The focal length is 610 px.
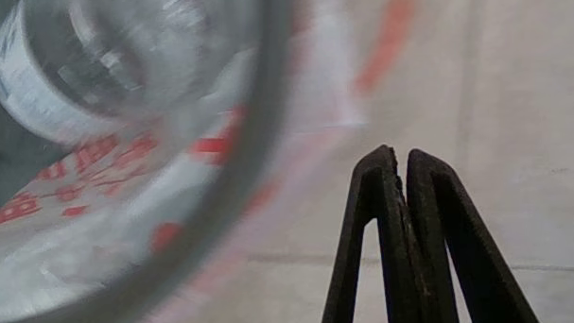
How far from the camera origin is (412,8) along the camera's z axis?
1.457ft

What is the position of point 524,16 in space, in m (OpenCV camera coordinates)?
(0.178, -0.109, 0.441)

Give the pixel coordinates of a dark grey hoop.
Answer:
(263, 88)

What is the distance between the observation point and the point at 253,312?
19.95 inches

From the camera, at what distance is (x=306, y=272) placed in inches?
19.73

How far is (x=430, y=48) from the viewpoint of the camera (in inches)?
17.74

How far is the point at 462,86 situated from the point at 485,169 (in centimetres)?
7.0

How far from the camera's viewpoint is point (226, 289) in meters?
0.504

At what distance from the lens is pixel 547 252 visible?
485 mm

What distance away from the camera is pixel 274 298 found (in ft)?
1.654

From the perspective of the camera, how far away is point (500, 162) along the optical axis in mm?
469

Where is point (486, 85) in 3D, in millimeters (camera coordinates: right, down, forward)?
(154, -59, 455)
